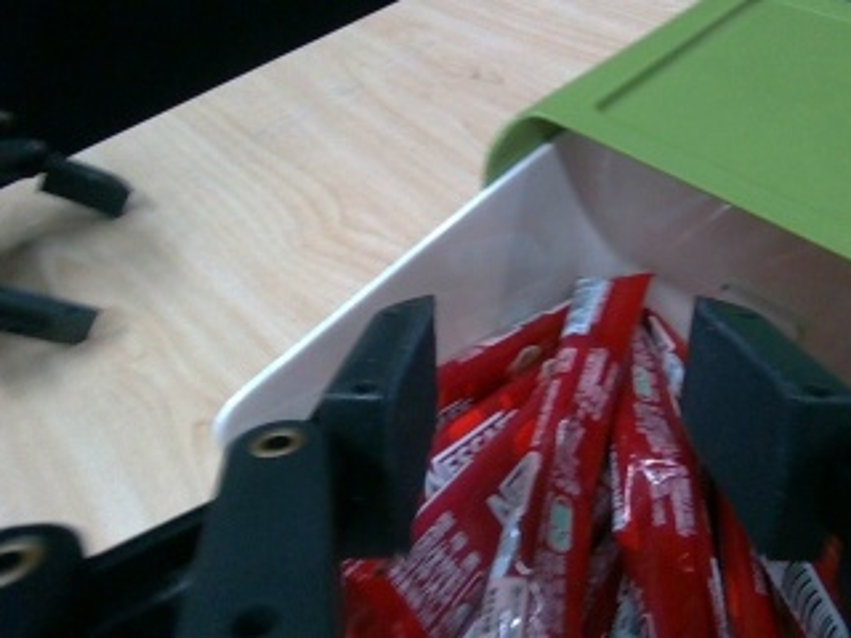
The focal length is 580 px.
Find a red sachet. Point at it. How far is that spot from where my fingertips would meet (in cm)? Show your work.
Where the fingertips would meet: pixel (550, 352), depth ≈ 11.2 cm
Red sachet: pixel (663, 530), depth ≈ 13.1 cm
Forward = object depth − fingertip depth = 13.1 − 11.2 = 1.9 cm
Right of the fingertips ≈ 2.7 cm
Down from the fingertips ≈ 4.2 cm
Straight-line distance = √(forward² + right² + down²) = √(1.9² + 2.7² + 4.2²) = 5.3 cm
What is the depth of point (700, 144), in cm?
14.3
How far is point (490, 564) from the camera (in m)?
0.123
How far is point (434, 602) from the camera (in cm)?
11.6
